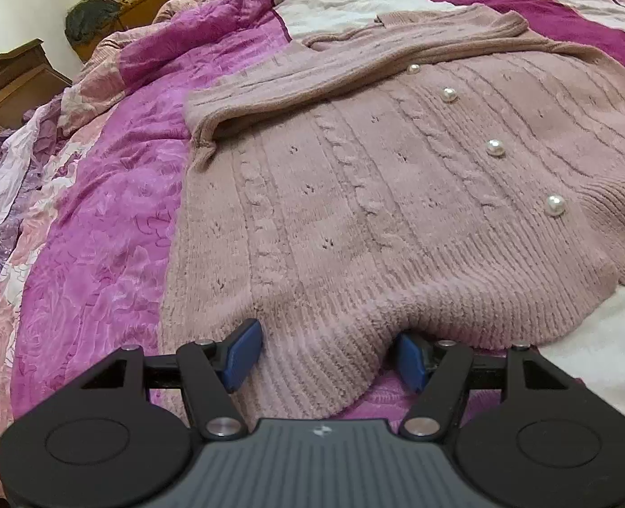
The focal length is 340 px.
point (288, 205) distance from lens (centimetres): 21.4
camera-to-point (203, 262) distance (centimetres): 19.9
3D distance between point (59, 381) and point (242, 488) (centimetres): 24.1
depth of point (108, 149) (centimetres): 43.5
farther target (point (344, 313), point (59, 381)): point (59, 381)
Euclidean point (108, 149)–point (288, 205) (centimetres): 39.7
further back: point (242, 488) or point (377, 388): point (377, 388)
